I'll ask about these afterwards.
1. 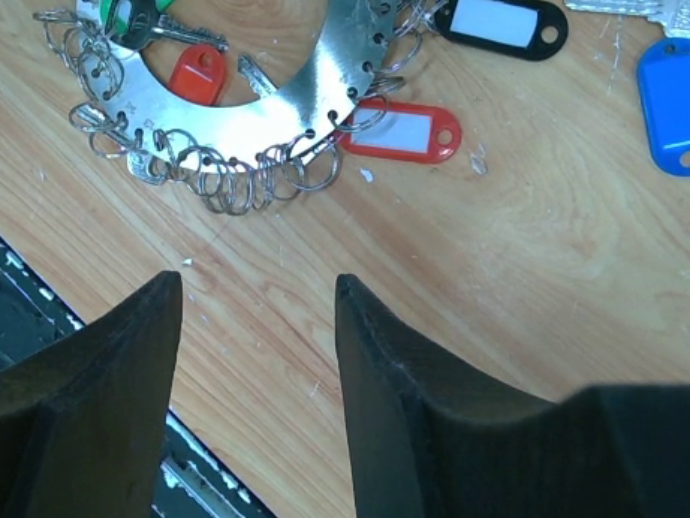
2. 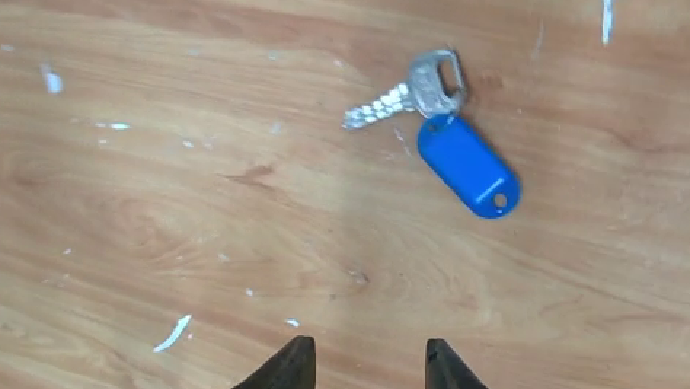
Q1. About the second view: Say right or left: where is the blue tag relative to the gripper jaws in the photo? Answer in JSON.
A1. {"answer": "right"}

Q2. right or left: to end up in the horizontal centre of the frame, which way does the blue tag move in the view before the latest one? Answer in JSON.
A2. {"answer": "left"}

